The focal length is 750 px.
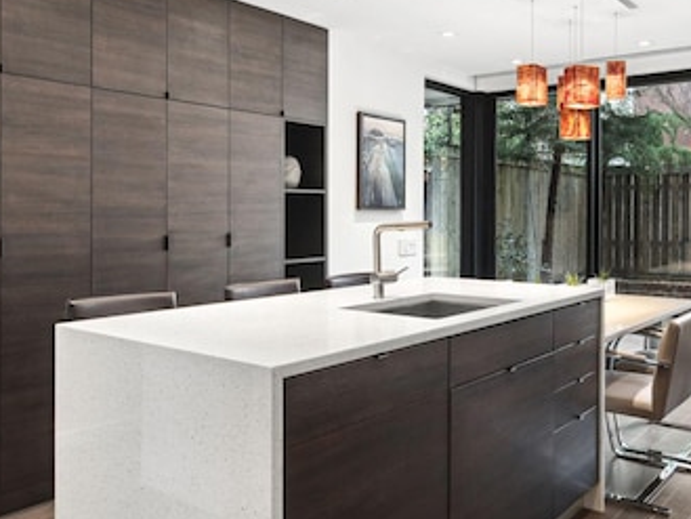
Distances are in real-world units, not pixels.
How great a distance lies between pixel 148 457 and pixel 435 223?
4.77 meters

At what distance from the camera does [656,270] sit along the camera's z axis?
5839mm

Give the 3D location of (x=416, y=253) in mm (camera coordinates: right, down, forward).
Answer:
(586, -49, 6015)

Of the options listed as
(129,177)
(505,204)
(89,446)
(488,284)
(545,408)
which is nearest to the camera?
(89,446)

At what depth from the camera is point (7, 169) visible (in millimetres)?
3531

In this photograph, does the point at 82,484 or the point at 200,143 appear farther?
the point at 200,143

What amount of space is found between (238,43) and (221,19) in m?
0.16

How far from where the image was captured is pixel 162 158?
415cm

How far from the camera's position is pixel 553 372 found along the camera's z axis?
2759 millimetres

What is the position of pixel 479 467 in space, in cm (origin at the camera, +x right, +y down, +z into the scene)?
(43, 66, 233)

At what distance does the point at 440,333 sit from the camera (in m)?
2.14

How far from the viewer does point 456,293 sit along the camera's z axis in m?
3.04

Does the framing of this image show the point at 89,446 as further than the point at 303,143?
No

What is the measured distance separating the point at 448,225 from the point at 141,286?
3.33m

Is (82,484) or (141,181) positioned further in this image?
(141,181)

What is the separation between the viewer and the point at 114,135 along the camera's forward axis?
12.9ft

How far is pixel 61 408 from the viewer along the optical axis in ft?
7.29

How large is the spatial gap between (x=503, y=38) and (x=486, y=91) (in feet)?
4.78

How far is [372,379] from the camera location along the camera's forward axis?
190cm

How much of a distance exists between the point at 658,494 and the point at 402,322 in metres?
1.89

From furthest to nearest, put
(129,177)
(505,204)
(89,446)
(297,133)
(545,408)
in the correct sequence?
(505,204)
(297,133)
(129,177)
(545,408)
(89,446)

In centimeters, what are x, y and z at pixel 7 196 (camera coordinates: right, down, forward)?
(-147, -27, 353)

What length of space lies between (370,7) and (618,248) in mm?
2949
